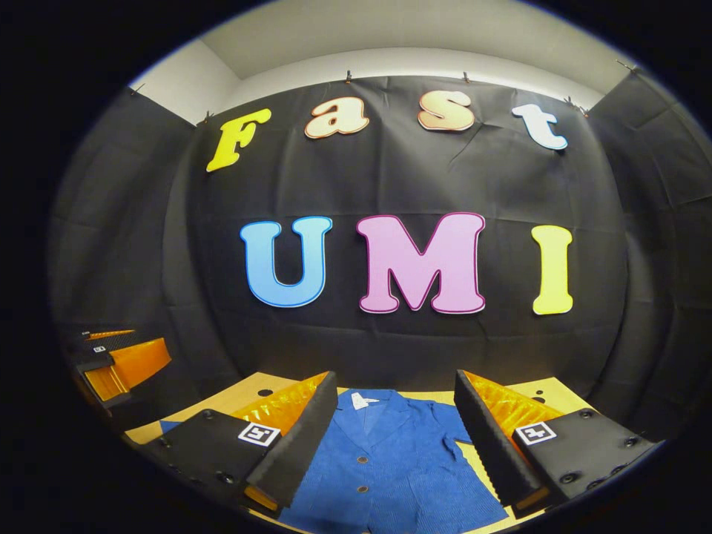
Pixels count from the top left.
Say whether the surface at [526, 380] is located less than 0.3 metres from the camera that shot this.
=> No.
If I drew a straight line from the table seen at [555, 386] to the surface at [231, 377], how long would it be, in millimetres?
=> 1293
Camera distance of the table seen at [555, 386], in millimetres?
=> 463
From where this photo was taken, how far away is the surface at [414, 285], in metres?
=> 0.669
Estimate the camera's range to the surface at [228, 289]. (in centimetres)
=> 83.5
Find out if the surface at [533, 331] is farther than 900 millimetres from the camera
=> No.
